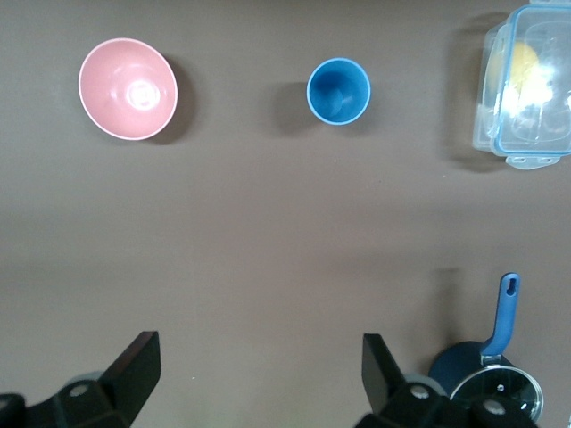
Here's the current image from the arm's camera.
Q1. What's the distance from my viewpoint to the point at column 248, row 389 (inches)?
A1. Roughly 25.7 in.

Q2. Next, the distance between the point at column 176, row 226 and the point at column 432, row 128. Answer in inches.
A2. Roughly 17.9 in.

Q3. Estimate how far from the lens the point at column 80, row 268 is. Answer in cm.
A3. Roughly 58.6 cm.

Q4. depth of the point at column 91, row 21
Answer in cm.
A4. Roughly 50.9 cm.

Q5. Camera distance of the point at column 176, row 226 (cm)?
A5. Roughly 57.9 cm.

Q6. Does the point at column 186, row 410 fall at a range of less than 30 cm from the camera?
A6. Nope.

